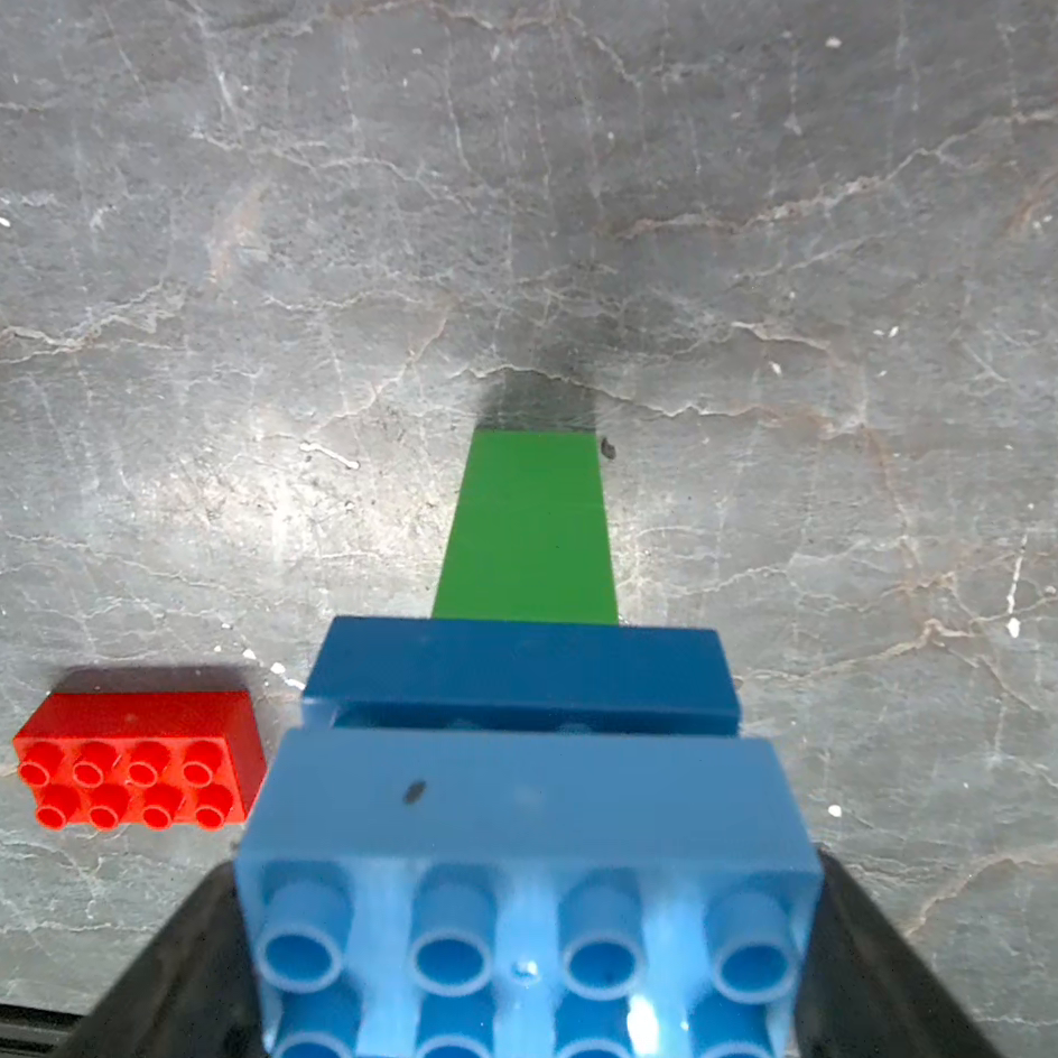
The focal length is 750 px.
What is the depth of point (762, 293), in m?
0.18
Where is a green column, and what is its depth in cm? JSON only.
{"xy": [528, 566], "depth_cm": 14.0}
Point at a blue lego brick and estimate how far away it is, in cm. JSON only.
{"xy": [513, 898], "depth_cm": 8.1}
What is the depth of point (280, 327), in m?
0.18
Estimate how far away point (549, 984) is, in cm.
8.4
